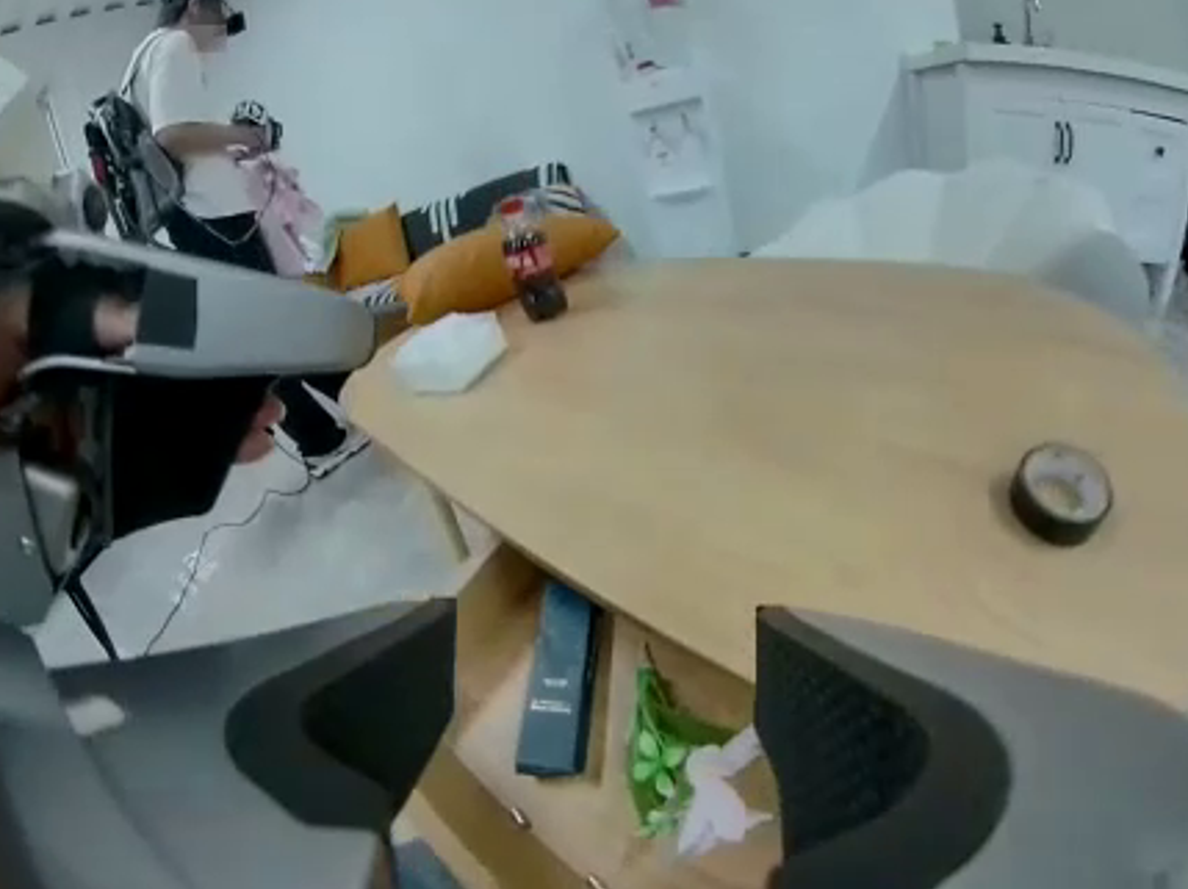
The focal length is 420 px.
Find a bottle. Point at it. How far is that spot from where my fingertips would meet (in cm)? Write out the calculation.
Where the fingertips would meet: pixel (577, 601), depth ≈ 10.7 cm
Bottle: pixel (541, 292), depth ≈ 52.3 cm
Ahead = object depth − fingertip depth = 52.3 − 10.7 = 41.6 cm
Right of the fingertips ≈ -7.3 cm
Down from the fingertips ≈ -19.8 cm
Straight-line distance = √(ahead² + right² + down²) = √(41.6² + (-7.3)² + (-19.8)²) = 46.6 cm
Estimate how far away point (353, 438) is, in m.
1.300
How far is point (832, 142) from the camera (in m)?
1.315
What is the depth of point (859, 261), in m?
0.460
